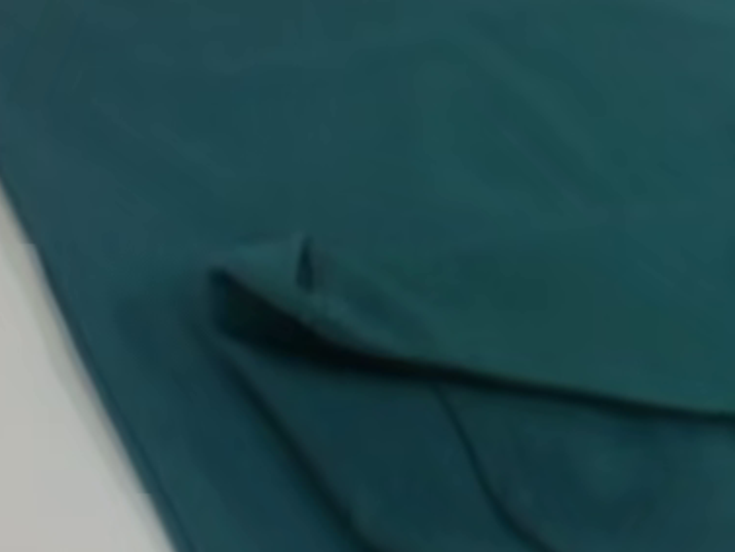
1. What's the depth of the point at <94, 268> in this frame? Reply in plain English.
The range from the camera to the point at <94, 268> is 29.3 centimetres.
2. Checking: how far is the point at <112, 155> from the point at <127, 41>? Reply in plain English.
The vector from the point at <112, 155> to the point at <127, 41> has a length of 5.9 centimetres.
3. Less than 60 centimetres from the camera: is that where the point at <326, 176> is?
yep
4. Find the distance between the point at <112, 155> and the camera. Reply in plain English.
Along the camera's viewing axis, the point at <112, 155> is 33.0 centimetres out.
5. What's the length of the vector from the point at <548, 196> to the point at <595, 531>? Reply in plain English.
As the crow flies, the point at <548, 196> to the point at <595, 531> is 12.4 centimetres.
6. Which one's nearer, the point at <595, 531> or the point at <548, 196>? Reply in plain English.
Depth-wise, of the point at <595, 531> and the point at <548, 196>, the nearer is the point at <595, 531>.
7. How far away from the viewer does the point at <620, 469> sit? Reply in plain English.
In this image, the depth of the point at <620, 469> is roughly 27.1 centimetres.
